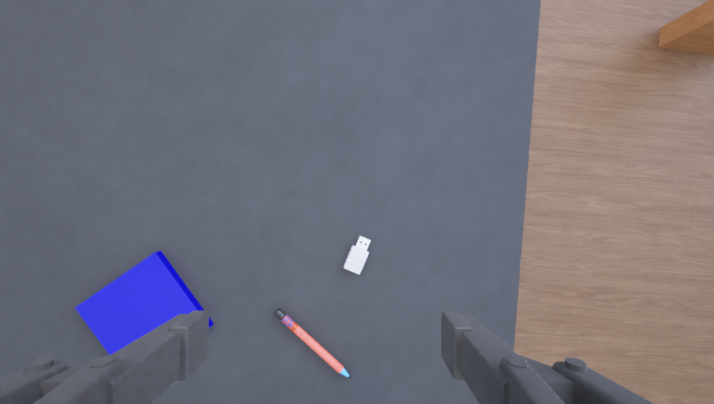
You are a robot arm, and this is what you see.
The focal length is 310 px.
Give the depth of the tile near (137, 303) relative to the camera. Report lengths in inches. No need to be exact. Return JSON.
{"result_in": 12}
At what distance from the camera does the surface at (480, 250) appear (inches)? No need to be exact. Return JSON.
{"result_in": 13}
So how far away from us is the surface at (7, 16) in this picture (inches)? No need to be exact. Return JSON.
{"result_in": 12}
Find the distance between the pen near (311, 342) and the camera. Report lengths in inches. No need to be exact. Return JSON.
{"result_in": 12}
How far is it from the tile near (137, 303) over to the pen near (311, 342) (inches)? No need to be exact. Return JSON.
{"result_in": 7}
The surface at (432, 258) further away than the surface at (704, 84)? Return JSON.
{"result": false}
